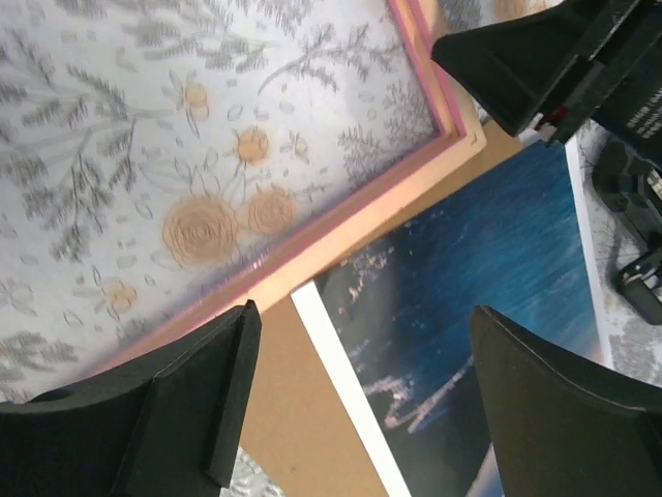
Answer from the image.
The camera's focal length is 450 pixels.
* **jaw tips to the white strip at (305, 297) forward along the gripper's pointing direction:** 8 cm.
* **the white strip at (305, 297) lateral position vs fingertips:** 4 cm left.
